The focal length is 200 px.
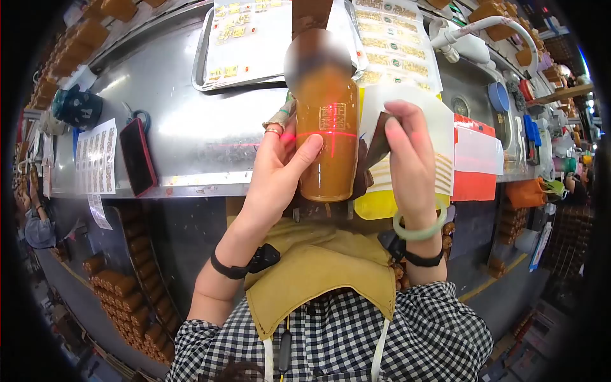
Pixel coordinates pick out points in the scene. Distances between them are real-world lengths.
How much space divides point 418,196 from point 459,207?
4.034 feet

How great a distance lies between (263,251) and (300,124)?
0.666ft

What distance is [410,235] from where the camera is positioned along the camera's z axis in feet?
0.70

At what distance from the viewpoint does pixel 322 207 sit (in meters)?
0.34

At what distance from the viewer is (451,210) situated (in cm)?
82.9

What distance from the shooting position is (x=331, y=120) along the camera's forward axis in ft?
0.70

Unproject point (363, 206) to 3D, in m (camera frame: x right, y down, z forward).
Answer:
(0.095, 0.040, 0.350)

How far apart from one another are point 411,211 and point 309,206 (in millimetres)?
185

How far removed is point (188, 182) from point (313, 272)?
291mm

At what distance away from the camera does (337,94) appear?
8.90 inches

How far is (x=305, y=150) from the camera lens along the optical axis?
0.699ft

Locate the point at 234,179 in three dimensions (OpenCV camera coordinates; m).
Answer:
(-0.143, -0.009, 0.341)

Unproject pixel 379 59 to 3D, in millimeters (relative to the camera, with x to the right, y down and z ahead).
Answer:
(146, -270, 342)

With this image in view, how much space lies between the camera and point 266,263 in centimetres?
29.4

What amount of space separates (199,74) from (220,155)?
0.18m

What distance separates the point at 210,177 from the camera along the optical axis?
333mm

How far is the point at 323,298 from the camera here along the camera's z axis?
0.744 feet

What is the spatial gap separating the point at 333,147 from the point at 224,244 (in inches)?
7.34
